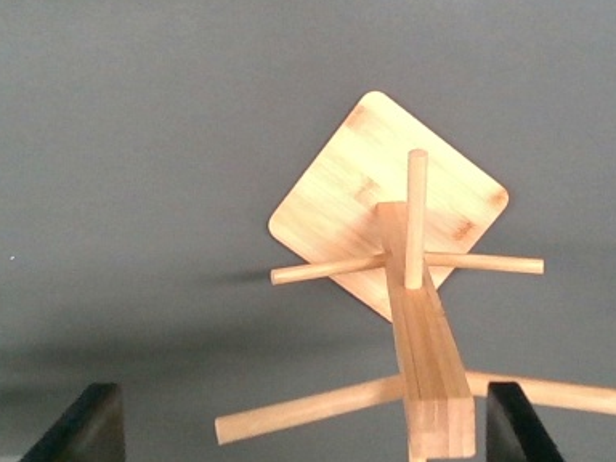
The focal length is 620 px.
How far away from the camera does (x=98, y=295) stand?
0.606m

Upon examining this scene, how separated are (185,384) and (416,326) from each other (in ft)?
1.243

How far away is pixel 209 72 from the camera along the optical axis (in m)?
0.545

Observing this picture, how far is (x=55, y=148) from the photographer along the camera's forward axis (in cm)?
57.2

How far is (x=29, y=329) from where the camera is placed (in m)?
0.620

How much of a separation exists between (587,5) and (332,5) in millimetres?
220

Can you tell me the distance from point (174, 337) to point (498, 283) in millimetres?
312

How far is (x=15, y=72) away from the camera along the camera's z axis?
55.6cm

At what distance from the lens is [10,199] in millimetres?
587

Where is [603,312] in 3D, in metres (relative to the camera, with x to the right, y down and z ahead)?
(0.279, 0.076, 0.578)

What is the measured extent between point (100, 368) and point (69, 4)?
34.4 centimetres

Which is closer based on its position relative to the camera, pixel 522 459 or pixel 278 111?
pixel 522 459

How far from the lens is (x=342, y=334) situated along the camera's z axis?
601 millimetres

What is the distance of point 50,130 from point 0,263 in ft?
0.460

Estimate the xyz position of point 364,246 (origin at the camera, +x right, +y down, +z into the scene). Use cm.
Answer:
(5.2, 1.3, 56.9)

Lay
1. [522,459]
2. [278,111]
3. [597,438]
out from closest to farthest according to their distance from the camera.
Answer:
[522,459] → [278,111] → [597,438]

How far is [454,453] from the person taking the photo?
0.803 ft

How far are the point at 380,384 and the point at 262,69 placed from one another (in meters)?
0.350

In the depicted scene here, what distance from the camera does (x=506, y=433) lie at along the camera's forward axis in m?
0.134

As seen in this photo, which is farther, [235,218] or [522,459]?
[235,218]

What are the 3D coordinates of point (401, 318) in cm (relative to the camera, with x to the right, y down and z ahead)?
(4.7, 4.4, 31.5)

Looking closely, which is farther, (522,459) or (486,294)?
(486,294)

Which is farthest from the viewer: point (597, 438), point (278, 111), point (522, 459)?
point (597, 438)
